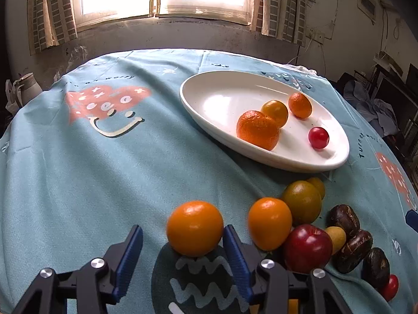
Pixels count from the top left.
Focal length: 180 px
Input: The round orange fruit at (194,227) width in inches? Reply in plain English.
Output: Just about 1.5 inches.
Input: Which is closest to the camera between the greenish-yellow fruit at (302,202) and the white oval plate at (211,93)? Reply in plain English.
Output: Should be the greenish-yellow fruit.
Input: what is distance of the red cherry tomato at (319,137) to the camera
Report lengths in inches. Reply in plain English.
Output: The red cherry tomato at (319,137) sits about 7.2 inches away.
